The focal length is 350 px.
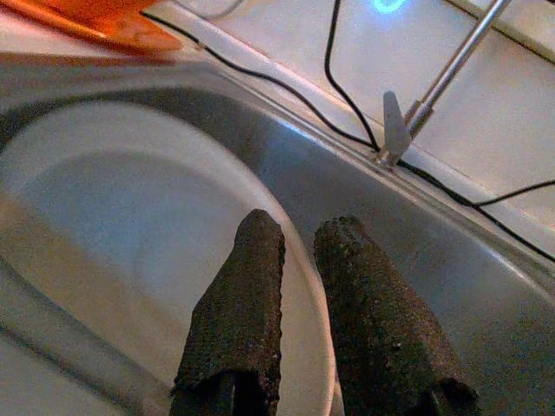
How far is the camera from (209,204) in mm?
142

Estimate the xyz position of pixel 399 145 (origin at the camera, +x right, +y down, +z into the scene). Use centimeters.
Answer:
(13.9, -6.4, 39.5)

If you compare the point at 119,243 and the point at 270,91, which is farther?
the point at 270,91

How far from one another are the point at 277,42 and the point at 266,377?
472 millimetres

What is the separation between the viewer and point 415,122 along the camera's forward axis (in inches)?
16.08

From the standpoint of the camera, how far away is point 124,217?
154mm

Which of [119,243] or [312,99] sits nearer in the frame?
[119,243]

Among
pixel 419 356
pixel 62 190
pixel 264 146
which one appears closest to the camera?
pixel 419 356

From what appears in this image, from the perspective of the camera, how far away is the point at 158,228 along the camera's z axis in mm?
154

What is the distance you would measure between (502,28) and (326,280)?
0.444 metres

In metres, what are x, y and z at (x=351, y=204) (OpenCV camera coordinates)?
(0.088, 0.003, 0.413)

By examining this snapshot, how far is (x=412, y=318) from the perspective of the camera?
0.061 m

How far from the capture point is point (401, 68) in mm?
436

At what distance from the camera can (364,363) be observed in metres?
0.061

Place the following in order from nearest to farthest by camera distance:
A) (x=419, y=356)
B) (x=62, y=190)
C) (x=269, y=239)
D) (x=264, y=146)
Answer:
(x=419, y=356) → (x=269, y=239) → (x=62, y=190) → (x=264, y=146)

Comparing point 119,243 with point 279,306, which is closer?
point 279,306

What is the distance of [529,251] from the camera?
0.442m

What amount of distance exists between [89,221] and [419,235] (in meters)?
0.358

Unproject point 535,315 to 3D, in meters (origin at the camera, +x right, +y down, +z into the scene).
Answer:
(0.264, 0.117, 0.350)

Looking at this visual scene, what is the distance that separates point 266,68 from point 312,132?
13.0 cm

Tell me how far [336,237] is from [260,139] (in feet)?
1.096

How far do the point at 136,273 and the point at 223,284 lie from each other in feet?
0.331

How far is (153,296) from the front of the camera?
0.151 m
